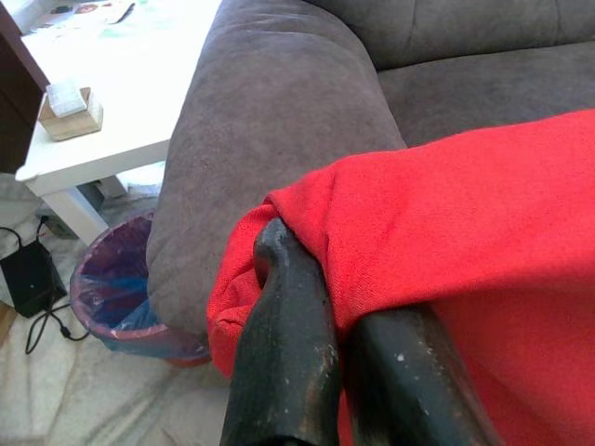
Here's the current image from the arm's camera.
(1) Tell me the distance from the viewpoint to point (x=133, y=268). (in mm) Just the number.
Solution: 720
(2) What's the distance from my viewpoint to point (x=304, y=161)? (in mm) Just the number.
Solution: 323
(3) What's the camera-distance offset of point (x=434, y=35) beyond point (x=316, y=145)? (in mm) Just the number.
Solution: 308
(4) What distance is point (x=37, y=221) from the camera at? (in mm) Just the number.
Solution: 1089
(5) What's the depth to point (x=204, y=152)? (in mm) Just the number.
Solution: 339
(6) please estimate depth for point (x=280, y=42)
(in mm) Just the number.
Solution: 485
